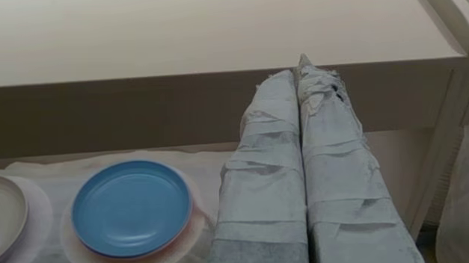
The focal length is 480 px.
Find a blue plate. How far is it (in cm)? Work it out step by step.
Location: (133, 199)
Edges: (77, 236), (184, 182)
Size in the image = sqrt((184 - 77)^2 + (236 - 182)^2) = 120 px
Real size: about 18.7 cm
Depth = focal length * real size / size in the image = 480 * 18.7 / 120 = 74.8 cm
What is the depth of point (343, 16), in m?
0.492
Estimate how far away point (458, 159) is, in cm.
69.4
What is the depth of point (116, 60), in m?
0.435
